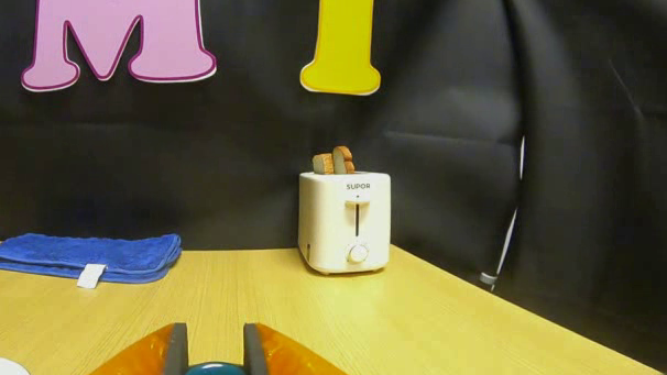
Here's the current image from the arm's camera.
Is distance camera to the spot at pixel (450, 197) smaller than 0.4 m? True or false?

False

camera to the spot at pixel (257, 250) distance pls
Report lengths in meters. Roughly is fine.

0.71 m

what depth is the spot at pixel (73, 288) at
Report lengths in meters. Roughly is fine.

0.39 m

